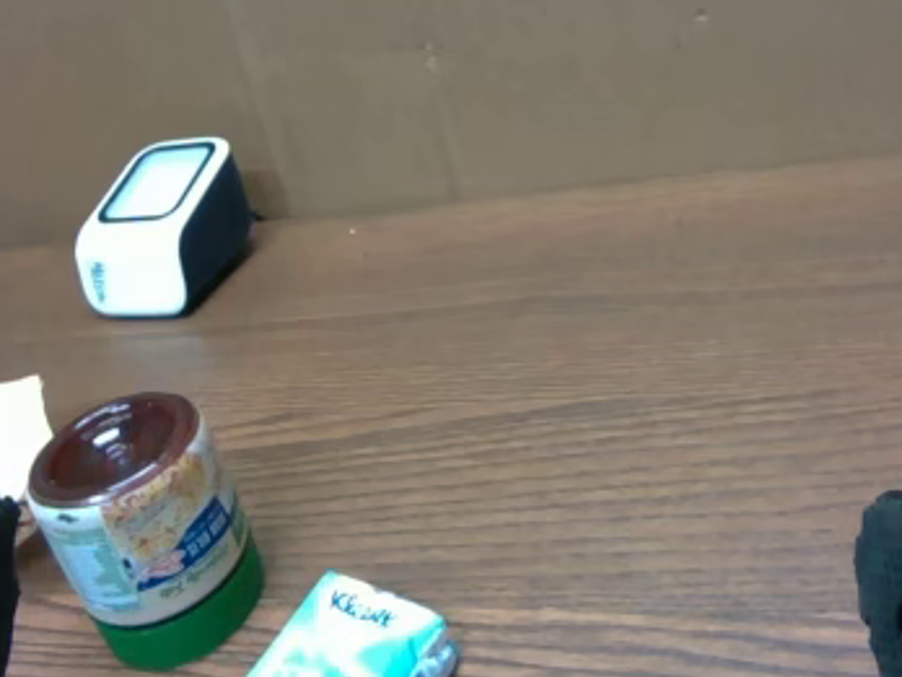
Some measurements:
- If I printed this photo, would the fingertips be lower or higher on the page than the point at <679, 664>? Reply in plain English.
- In the photo, the fingertips appear higher than the point at <679, 664>.
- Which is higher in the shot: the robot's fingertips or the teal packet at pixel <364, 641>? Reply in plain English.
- In the shot, the robot's fingertips appear higher than the teal packet at pixel <364, 641>.
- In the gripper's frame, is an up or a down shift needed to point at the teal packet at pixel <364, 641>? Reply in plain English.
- In the gripper's own frame, the vertical direction toward the teal packet at pixel <364, 641> is down.
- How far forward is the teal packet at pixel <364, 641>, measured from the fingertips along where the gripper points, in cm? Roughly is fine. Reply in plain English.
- Depth-wise, along the approach, the teal packet at pixel <364, 641> lies in front of the fingers by 12cm.
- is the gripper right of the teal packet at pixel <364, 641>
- yes
